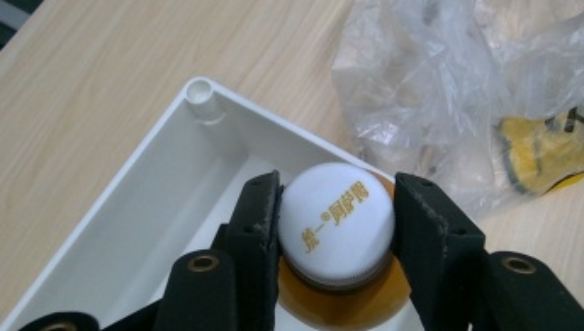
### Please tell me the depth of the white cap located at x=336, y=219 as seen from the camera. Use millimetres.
92 millimetres

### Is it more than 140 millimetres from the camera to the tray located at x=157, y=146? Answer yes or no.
yes

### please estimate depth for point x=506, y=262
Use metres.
0.067 metres

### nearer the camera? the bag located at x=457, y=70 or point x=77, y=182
the bag located at x=457, y=70

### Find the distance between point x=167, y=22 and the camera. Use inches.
14.2 inches

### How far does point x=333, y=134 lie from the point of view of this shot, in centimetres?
30.2 centimetres

